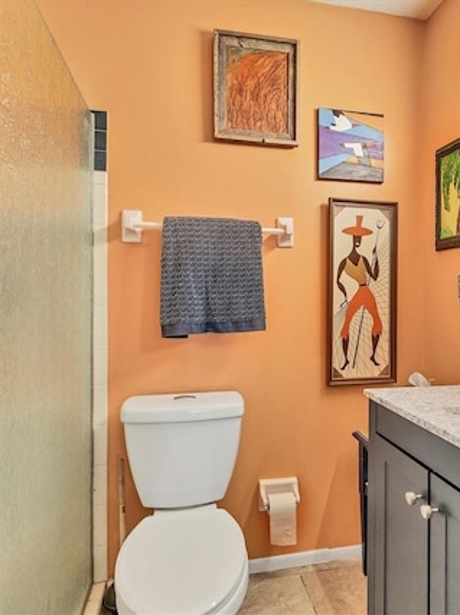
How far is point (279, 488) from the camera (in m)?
1.764
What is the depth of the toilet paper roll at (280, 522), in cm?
170.1
